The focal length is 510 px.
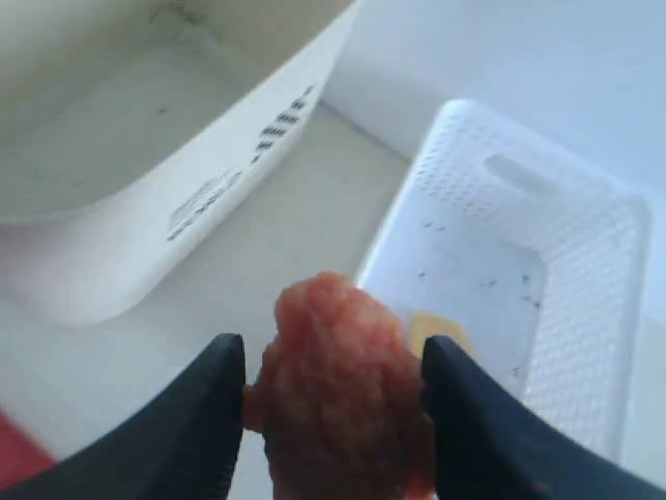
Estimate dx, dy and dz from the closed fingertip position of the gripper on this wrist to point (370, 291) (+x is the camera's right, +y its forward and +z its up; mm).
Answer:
(25, 216, -6)

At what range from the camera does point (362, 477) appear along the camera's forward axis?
3.91 inches

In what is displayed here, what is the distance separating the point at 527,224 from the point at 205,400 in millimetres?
320

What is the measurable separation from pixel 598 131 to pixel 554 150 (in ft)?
0.083

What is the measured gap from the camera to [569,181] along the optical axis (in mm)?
321

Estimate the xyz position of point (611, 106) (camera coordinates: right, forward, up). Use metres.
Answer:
(0.154, 0.284, 0.068)

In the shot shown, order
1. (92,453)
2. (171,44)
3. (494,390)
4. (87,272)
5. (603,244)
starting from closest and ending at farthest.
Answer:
(92,453) → (494,390) → (87,272) → (603,244) → (171,44)

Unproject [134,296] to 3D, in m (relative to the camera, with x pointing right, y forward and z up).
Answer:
(-0.106, 0.279, -0.036)

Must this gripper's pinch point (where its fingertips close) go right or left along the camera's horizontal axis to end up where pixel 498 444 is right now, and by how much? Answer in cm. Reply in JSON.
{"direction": "right", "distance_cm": 2.3}

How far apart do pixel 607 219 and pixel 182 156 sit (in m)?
0.268

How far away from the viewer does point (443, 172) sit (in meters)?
0.357

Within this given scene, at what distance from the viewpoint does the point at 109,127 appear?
343mm

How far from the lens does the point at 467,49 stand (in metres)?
0.306

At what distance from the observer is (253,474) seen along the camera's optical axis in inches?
10.76

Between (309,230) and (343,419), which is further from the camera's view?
(309,230)

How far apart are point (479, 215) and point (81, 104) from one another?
0.936 feet

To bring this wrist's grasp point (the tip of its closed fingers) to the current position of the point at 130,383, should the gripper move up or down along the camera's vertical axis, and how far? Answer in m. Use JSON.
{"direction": "down", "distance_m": 0.049}

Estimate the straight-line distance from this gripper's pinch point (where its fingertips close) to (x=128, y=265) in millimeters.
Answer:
149

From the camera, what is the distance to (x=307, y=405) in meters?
0.103

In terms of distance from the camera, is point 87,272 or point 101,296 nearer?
point 87,272

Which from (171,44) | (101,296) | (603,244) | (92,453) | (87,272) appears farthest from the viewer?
(171,44)

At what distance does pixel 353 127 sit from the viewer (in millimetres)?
398

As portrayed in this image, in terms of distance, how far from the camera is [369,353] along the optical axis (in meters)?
0.105

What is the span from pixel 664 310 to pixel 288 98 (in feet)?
1.012

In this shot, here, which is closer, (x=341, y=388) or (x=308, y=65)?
(x=341, y=388)

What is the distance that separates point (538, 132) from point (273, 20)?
0.191 metres

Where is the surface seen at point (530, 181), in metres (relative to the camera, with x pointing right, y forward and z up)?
(0.129, 0.335, 0.031)
